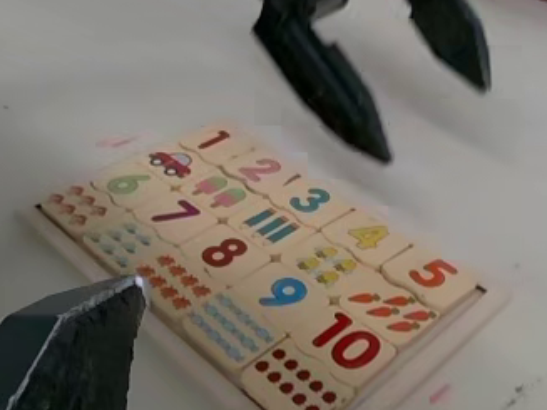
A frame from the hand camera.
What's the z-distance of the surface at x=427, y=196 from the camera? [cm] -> 33.6 centimetres
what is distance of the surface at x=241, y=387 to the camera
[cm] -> 23.6 centimetres
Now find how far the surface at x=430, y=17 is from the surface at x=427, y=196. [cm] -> 9.2 centimetres
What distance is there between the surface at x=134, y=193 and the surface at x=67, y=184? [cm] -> 3.9 centimetres
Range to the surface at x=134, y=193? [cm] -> 33.1 centimetres
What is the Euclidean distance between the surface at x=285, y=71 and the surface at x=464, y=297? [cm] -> 12.8 centimetres
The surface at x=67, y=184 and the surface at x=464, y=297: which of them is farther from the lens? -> The surface at x=67, y=184
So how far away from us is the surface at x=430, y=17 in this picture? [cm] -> 33.8 centimetres
